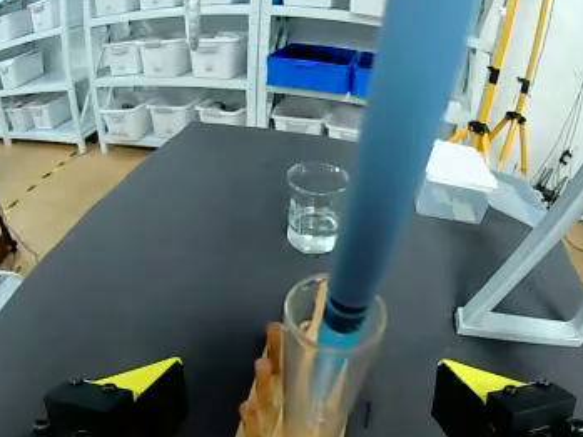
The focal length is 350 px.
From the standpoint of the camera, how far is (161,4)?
5.401ft

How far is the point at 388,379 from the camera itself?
264mm

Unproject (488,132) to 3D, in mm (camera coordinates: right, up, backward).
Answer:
(932, 427, -1464)

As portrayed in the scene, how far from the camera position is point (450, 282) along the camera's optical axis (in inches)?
14.04

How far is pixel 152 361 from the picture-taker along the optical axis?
10.55 inches

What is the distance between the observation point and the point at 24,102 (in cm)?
232.5

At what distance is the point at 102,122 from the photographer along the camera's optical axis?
7.121 feet

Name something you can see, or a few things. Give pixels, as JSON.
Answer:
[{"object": "test tube", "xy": [313, 417]}]

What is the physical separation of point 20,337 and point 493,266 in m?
0.542

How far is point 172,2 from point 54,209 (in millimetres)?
1341

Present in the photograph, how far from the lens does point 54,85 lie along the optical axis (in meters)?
2.062

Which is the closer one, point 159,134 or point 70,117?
point 159,134

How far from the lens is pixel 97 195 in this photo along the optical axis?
1828 millimetres

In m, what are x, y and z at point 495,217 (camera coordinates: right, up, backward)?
(0.304, 0.005, -0.467)

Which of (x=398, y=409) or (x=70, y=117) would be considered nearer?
(x=398, y=409)

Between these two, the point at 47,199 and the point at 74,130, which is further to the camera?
the point at 74,130

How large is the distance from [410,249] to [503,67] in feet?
6.650

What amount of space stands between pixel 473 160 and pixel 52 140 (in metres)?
2.934
